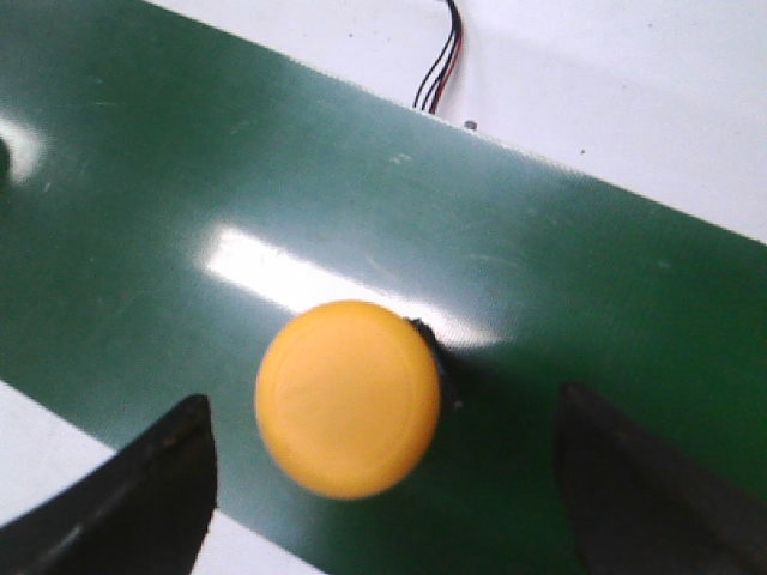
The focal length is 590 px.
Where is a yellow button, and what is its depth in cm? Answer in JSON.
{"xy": [348, 383], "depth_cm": 12.5}
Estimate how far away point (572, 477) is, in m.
0.108
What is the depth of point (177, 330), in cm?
20.3
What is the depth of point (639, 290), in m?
0.182
